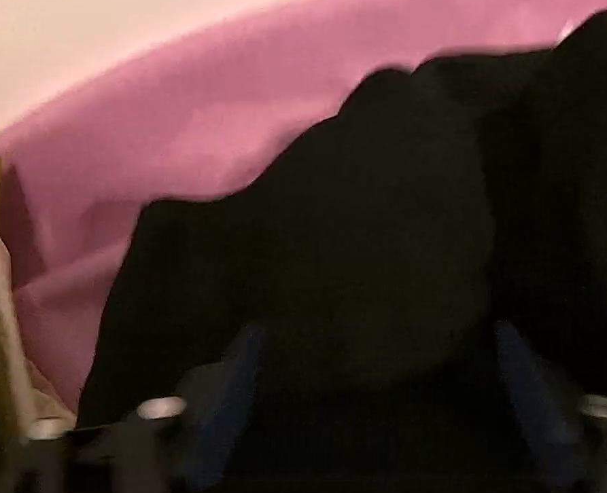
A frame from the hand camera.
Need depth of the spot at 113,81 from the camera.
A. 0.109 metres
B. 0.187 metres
B
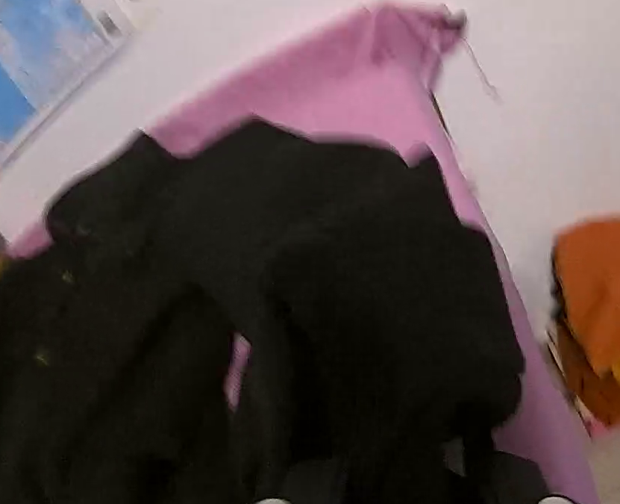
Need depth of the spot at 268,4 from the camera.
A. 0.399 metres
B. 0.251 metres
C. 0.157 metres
A
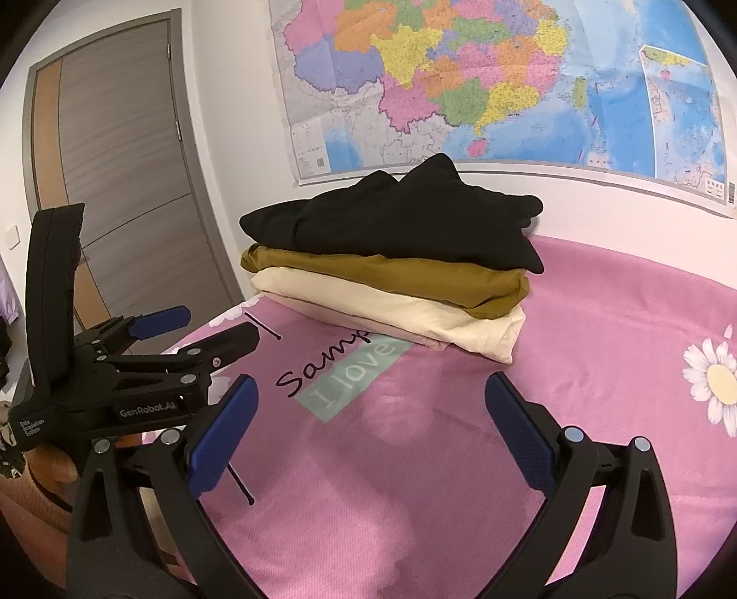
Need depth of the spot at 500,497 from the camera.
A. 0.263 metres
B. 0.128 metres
B
